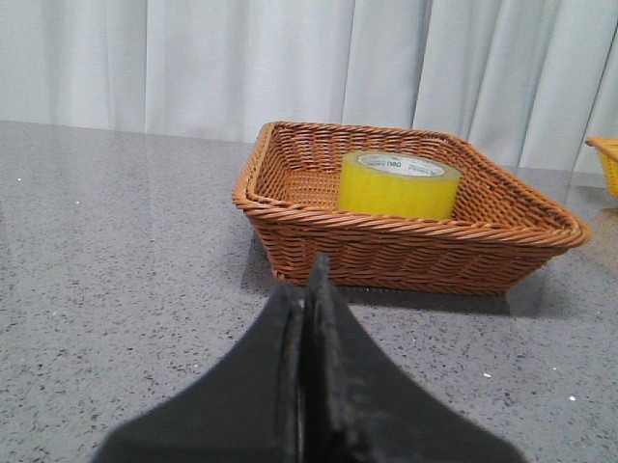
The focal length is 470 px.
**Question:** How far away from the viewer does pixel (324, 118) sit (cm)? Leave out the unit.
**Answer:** 76.6

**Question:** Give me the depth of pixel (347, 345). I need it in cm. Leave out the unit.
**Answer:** 8.5

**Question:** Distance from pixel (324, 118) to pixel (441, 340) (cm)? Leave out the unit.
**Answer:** 52.9

